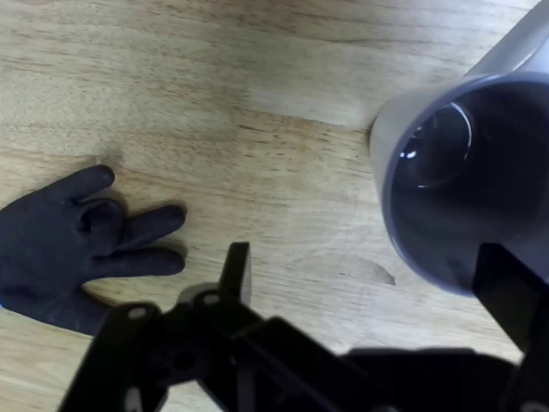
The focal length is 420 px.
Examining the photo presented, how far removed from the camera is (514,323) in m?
0.131

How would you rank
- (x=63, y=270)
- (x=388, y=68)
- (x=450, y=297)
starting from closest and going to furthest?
(x=388, y=68)
(x=450, y=297)
(x=63, y=270)

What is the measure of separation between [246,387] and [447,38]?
0.807 ft

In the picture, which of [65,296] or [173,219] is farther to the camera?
[65,296]

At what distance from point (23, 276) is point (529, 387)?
0.332 metres

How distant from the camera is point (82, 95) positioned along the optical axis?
0.299 meters

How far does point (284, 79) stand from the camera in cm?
27.8

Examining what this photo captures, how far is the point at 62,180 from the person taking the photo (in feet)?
0.957

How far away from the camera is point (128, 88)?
0.964 ft

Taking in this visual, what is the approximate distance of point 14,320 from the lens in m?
0.340

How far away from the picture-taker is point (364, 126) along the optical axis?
275 millimetres

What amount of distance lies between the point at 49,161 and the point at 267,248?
0.171m

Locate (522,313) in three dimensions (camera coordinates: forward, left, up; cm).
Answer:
(12.7, -7.7, -3.3)

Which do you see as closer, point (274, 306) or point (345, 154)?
point (345, 154)

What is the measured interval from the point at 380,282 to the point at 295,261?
0.061 m

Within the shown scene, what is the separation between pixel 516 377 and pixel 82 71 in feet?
1.014

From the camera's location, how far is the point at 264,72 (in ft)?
0.914

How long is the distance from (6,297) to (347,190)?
0.261 metres

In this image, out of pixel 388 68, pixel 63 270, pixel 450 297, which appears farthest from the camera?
pixel 63 270

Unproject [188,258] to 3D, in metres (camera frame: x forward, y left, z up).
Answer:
(0.309, 0.063, -0.038)

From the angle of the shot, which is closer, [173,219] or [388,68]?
[388,68]

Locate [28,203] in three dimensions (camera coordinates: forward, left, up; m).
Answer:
(0.301, 0.173, 0.002)

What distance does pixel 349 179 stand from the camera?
28.3 cm
